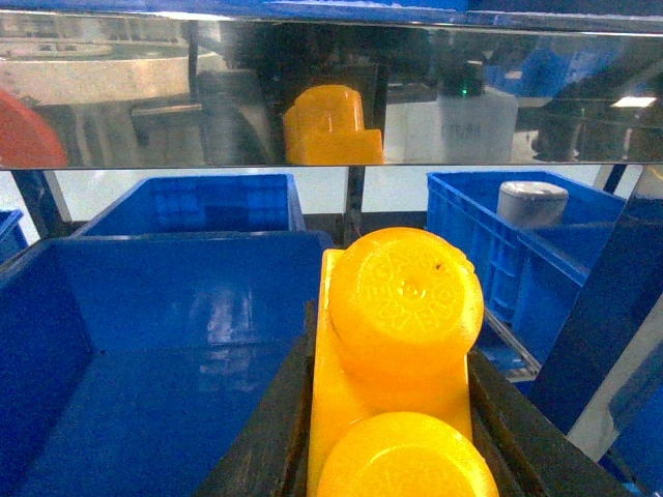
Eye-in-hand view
Q1. For this image, determine the depth of the yellow block at pixel x=403, y=301. [millimeters] Number only.
A1. 69

Q2. Of the spot at pixel x=429, y=241 and the spot at pixel x=28, y=447, which has the smaller depth?
A2. spot at pixel x=429, y=241

Q3. What depth would a depth sensor at the camera report for the spot at pixel x=613, y=408 in millimeters? Number only.
A3. 229

